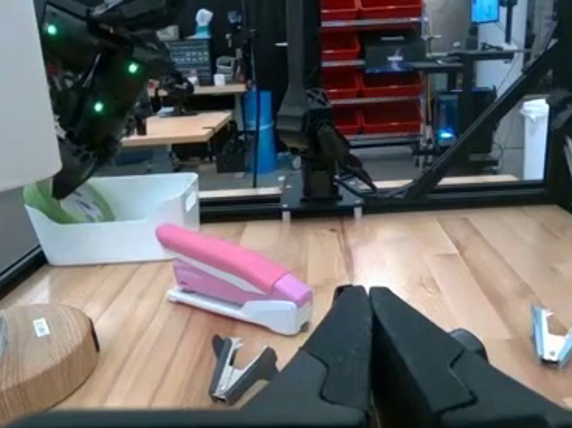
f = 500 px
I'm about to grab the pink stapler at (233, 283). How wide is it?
roughly 6.7 cm
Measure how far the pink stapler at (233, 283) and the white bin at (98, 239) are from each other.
roughly 24.2 cm
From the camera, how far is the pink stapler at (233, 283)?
roughly 47.4 cm
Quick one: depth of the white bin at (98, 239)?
roughly 61.6 cm
